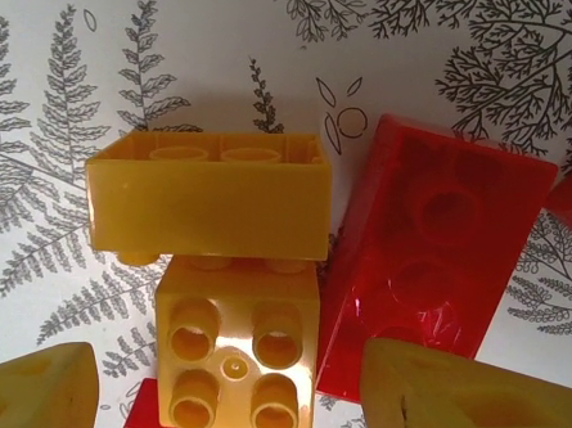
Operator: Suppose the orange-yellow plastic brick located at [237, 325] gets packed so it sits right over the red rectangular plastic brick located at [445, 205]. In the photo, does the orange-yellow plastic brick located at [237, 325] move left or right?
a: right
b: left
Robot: a
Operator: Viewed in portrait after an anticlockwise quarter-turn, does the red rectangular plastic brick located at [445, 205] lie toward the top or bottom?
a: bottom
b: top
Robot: b
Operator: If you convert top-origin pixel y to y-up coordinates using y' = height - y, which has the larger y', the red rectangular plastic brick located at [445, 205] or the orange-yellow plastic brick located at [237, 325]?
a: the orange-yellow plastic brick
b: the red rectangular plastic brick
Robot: b
